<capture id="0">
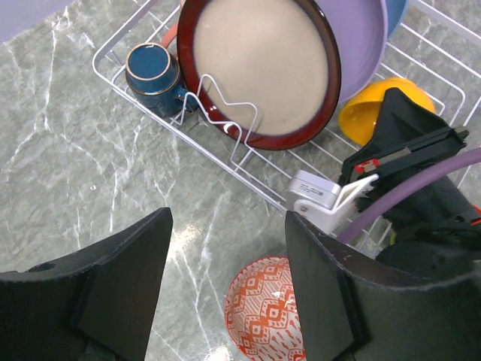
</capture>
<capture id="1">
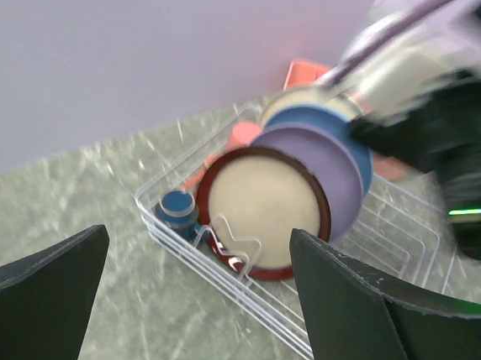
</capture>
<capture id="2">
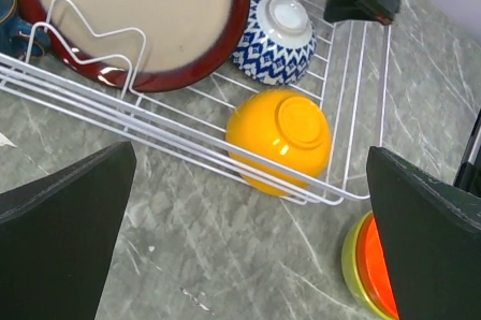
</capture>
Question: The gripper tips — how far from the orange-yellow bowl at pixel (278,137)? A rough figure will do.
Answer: around 24 cm

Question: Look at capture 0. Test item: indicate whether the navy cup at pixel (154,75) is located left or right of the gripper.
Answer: left

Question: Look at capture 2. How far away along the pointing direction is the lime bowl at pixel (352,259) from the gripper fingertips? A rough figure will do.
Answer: around 6 cm

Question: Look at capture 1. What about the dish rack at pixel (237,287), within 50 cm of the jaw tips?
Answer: yes

